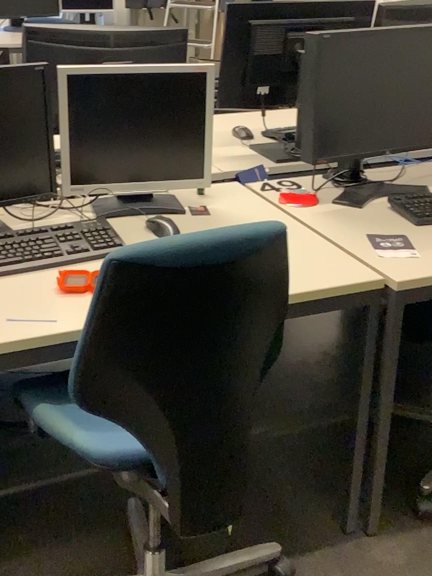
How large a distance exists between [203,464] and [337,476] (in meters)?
1.04

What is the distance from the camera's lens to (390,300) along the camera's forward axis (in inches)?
75.8

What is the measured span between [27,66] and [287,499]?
1358mm

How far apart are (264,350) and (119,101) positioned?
37.3 inches

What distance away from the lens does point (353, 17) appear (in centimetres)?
281

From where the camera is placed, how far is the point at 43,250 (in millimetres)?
1945

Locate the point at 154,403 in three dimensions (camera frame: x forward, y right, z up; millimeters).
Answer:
(1400, -106, -195)

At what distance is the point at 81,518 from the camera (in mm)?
2190

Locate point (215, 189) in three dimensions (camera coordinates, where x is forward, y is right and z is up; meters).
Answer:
(2.46, 0.00, 0.30)

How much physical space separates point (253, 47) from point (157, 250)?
1.65 metres

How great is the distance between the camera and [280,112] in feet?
9.74

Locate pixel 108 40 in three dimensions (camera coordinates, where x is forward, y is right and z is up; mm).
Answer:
(2716, -367, 844)

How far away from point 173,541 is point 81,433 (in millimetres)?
590

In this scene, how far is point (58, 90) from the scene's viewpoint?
207cm

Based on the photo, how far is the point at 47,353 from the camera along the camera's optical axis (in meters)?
1.66

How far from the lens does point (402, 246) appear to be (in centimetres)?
207

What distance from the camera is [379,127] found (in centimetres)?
237
